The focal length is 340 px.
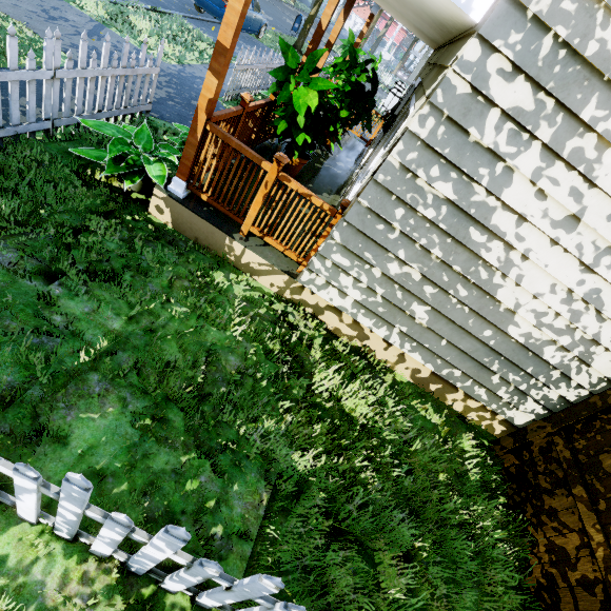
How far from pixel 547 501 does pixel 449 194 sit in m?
3.49

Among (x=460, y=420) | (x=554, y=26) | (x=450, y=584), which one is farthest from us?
(x=460, y=420)

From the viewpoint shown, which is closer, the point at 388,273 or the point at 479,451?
the point at 388,273

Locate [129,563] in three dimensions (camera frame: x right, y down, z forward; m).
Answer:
(-1.00, 1.46, 1.90)

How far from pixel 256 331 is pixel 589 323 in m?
3.48

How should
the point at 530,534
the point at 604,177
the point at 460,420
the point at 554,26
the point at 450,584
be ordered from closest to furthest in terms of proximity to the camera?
the point at 554,26 → the point at 604,177 → the point at 450,584 → the point at 530,534 → the point at 460,420

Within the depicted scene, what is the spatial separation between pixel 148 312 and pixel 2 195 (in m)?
1.89

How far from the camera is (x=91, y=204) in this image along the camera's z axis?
12.4 ft

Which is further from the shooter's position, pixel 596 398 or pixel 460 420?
pixel 460 420

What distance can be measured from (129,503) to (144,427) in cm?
51

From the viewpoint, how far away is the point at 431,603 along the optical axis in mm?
2725

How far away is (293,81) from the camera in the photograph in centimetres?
450

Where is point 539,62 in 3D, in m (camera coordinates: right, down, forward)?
(1.72, -1.78, 2.48)

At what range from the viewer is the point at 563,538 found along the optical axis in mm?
3368

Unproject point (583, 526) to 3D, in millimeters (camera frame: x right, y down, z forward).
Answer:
(2709, 2155, 3285)

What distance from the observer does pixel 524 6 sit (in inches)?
92.6

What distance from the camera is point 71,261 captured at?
3.04 m

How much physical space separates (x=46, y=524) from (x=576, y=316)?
15.4 feet

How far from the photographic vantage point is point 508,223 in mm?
3165

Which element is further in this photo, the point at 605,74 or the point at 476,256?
the point at 476,256

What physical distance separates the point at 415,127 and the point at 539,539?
4323 millimetres

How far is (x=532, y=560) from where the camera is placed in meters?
3.49

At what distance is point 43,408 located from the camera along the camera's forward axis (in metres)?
2.24
